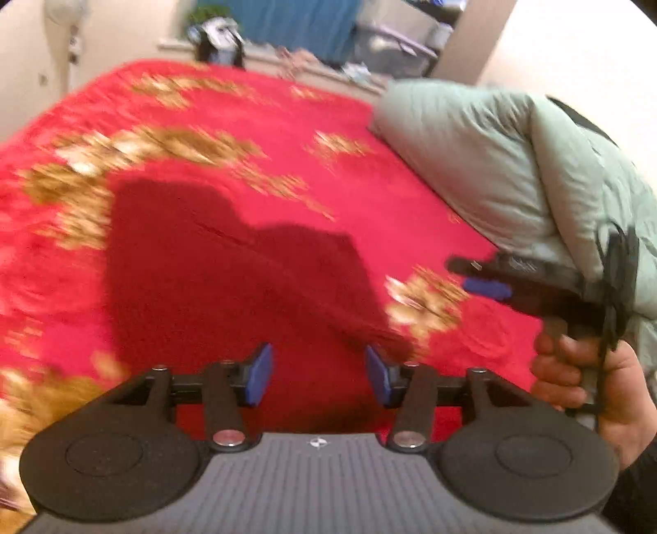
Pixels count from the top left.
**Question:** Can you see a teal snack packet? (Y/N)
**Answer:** N

**Question:** How far is the spot at x=191, y=52 from where the picture was taken?
**Answer:** 1444mm

**Question:** Point to a bulky grey-green quilt.
**Answer:** x=492, y=164

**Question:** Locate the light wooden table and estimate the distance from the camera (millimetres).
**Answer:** not visible

